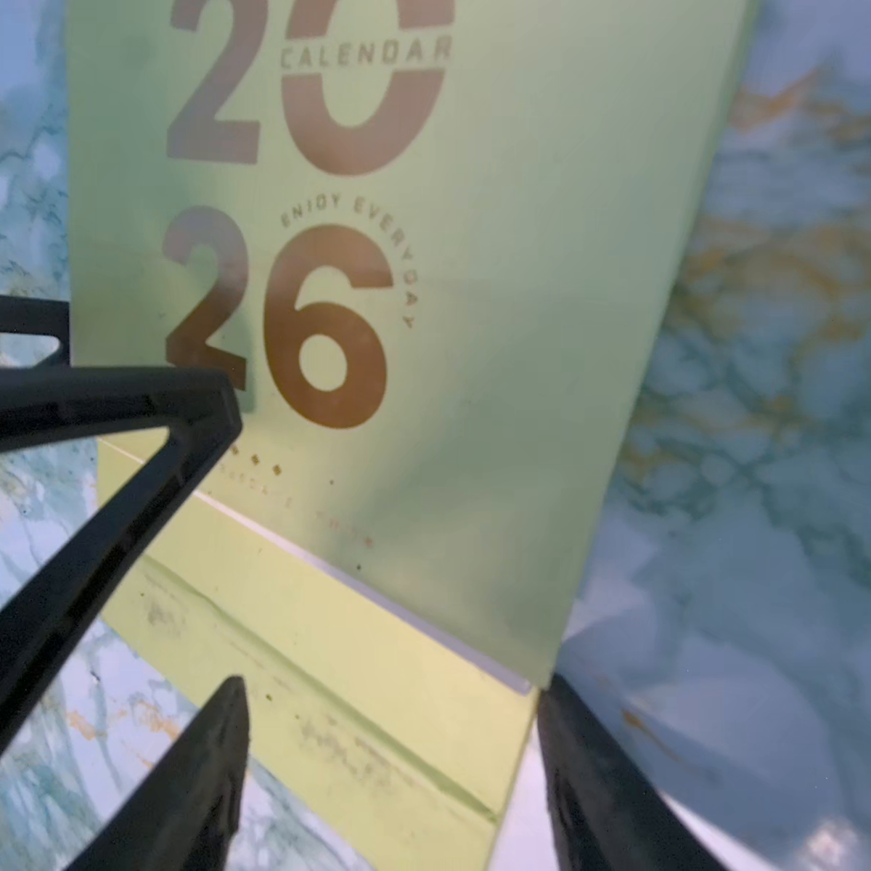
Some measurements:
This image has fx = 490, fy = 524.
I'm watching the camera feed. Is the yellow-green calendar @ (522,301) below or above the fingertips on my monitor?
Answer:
above
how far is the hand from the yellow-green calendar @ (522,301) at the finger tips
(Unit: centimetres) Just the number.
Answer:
7.5
